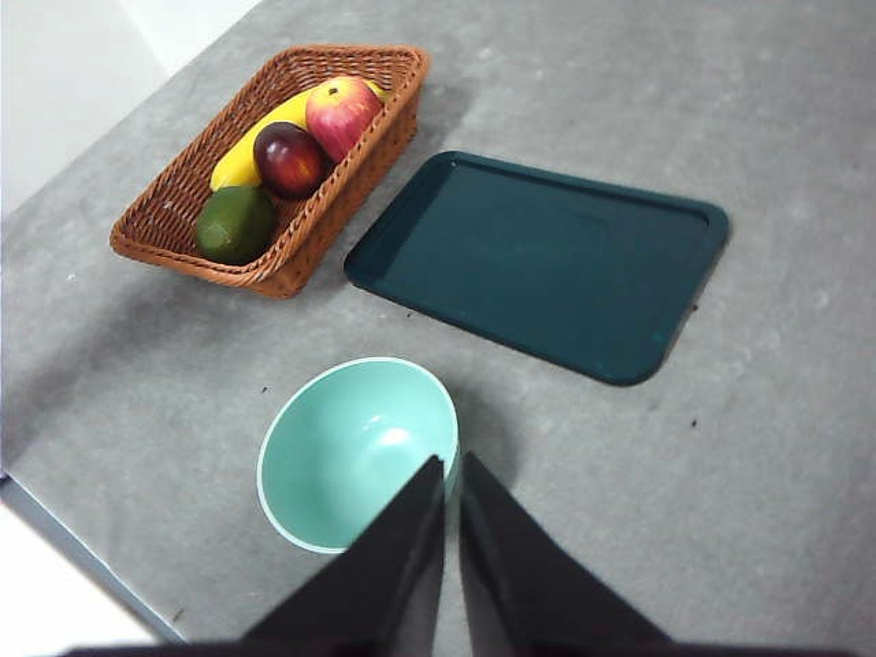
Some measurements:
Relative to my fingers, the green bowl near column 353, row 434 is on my left.
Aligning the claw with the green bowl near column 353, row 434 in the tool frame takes 6 cm left and 14 cm down.
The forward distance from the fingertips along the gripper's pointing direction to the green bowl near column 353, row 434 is 25 cm.
